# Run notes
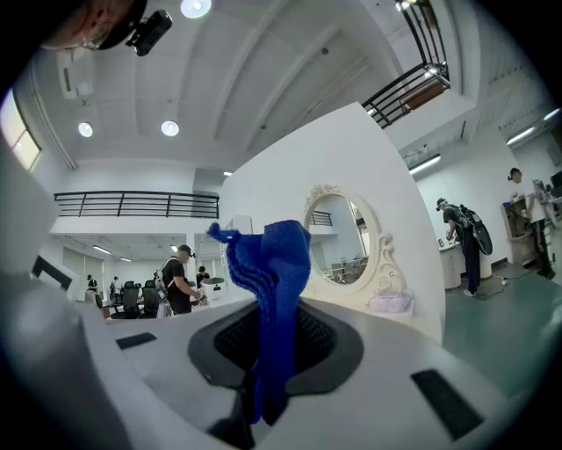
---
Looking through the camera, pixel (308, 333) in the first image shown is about 68 millimeters away.
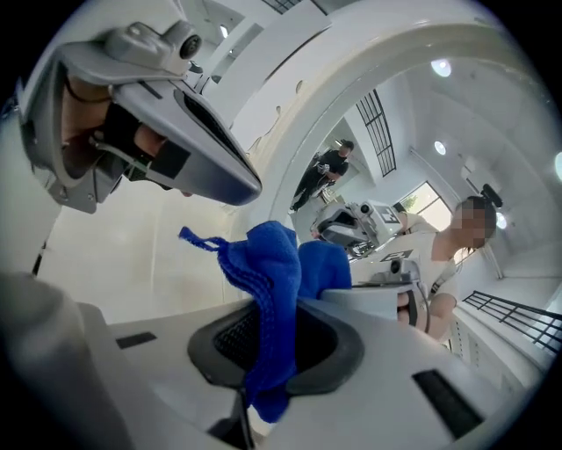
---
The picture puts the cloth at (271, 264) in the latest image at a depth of 91 millimeters.
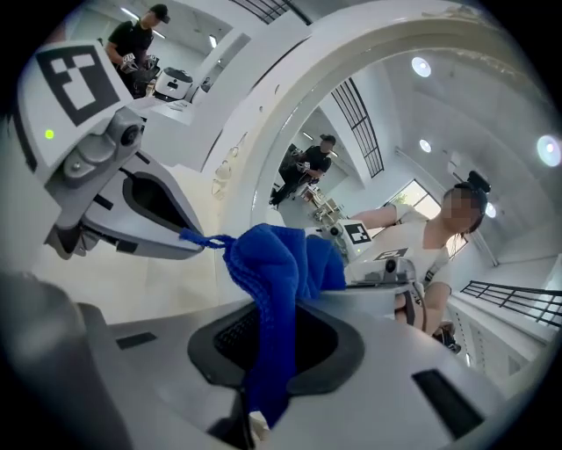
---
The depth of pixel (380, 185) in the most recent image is 5121 millimeters.
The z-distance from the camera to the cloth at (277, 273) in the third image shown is 87 millimeters.
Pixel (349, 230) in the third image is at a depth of 259 millimeters.
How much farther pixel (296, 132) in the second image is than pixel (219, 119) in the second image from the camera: 78 millimeters.
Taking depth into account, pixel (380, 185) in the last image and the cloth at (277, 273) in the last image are 7091 millimeters apart.
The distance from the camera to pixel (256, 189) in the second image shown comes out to 93 millimeters.
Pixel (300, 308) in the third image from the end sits 77 millimeters from the camera.
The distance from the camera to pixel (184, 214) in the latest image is 114 millimeters.
